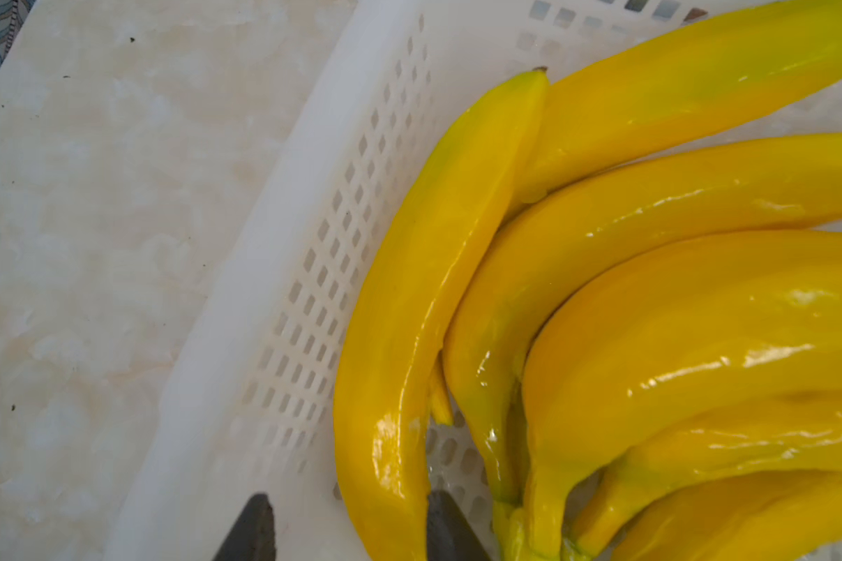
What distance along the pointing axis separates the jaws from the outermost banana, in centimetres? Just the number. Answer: 7.2
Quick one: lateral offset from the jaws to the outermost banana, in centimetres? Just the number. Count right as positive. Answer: 2.3
